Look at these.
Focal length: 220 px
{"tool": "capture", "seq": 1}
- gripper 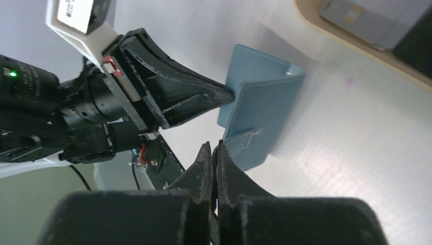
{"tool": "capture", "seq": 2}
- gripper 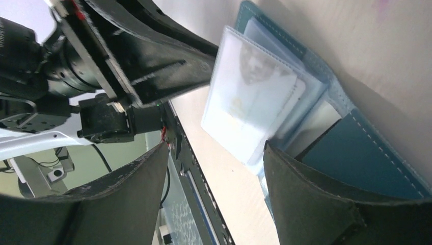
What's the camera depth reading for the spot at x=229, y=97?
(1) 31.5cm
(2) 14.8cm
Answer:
(2) 14.8cm
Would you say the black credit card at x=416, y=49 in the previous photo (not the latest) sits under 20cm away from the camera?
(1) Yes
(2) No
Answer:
(1) Yes
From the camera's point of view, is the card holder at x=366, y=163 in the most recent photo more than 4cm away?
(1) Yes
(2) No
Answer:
(1) Yes
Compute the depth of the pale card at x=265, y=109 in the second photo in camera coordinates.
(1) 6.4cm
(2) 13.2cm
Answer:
(2) 13.2cm
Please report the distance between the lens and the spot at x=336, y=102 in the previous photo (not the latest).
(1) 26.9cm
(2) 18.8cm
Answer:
(2) 18.8cm
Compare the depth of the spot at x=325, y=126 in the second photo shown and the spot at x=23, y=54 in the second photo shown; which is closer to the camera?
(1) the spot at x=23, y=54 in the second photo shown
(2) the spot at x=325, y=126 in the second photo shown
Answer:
(2) the spot at x=325, y=126 in the second photo shown
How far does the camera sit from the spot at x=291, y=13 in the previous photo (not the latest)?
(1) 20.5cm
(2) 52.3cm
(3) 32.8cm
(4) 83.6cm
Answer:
(1) 20.5cm
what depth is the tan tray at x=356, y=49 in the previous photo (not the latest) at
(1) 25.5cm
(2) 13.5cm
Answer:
(2) 13.5cm
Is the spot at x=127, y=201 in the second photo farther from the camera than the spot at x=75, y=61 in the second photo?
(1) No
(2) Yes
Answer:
(1) No
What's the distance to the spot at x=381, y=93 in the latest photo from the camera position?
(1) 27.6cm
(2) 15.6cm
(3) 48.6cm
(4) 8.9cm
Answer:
(4) 8.9cm
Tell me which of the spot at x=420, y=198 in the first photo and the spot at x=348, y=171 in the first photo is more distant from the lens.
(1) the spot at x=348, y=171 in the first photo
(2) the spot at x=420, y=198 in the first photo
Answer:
(1) the spot at x=348, y=171 in the first photo
